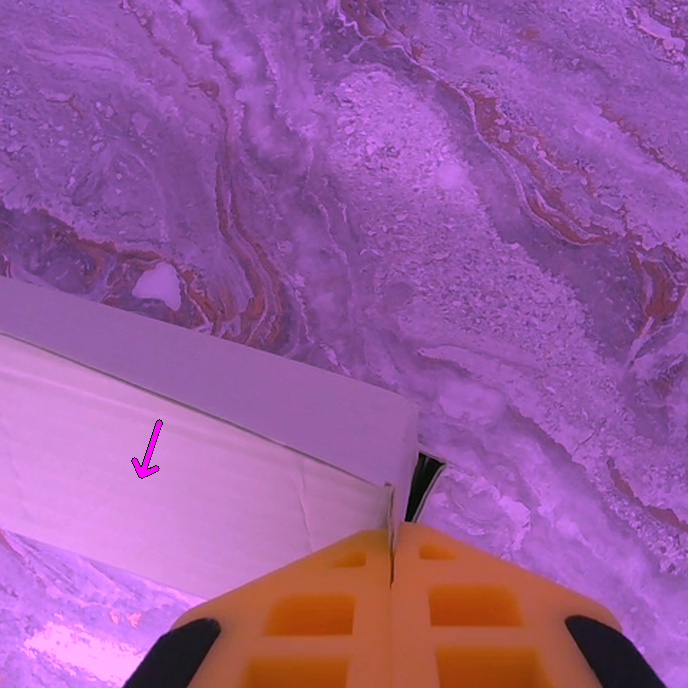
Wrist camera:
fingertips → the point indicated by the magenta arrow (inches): 1.9
